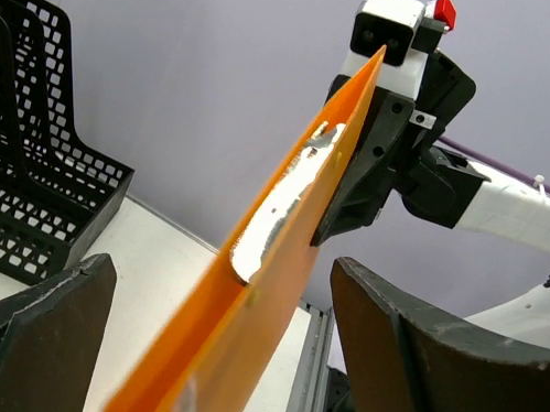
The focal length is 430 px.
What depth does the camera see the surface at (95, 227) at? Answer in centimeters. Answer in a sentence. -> From where the picture was taken, the surface at (95, 227) is about 61.0 centimeters away.
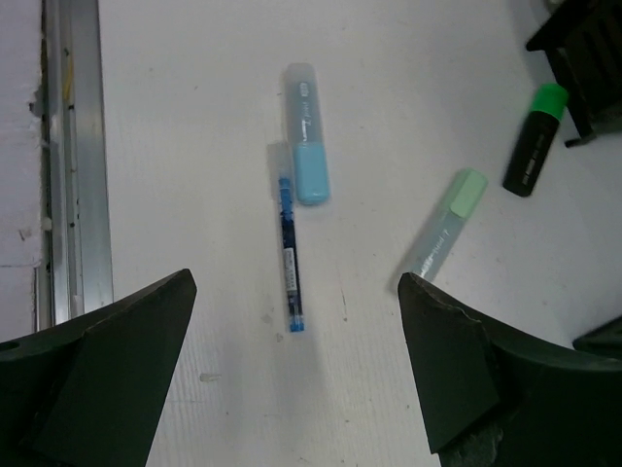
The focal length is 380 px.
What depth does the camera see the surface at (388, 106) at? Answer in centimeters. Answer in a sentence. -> From where the picture was taken, the surface at (388, 106) is about 31.8 centimeters away.
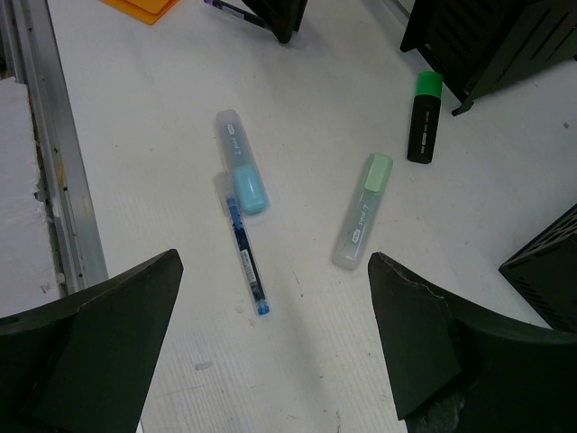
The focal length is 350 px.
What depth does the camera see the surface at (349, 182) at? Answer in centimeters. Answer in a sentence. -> From where the picture was taken, the surface at (349, 182) is about 34.6 centimeters away.
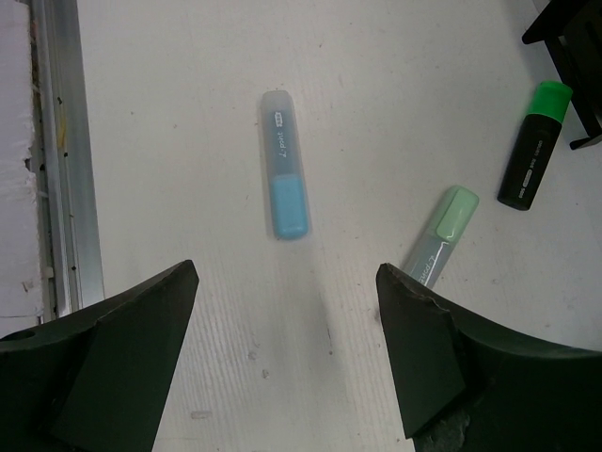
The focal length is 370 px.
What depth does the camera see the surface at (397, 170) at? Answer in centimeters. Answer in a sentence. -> From where the picture was taken, the surface at (397, 170) is about 28.9 centimeters away.
